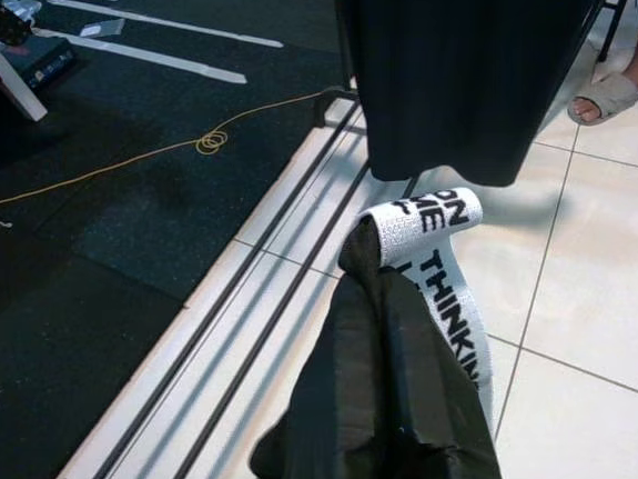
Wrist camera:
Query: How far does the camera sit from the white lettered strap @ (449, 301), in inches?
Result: 5.3 in
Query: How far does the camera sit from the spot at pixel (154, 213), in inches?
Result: 42.0 in
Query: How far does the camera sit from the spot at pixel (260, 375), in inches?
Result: 32.3 in
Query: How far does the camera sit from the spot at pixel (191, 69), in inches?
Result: 54.8 in
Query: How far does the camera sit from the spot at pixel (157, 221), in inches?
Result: 41.4 in
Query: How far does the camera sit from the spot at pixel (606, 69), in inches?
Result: 47.7 in
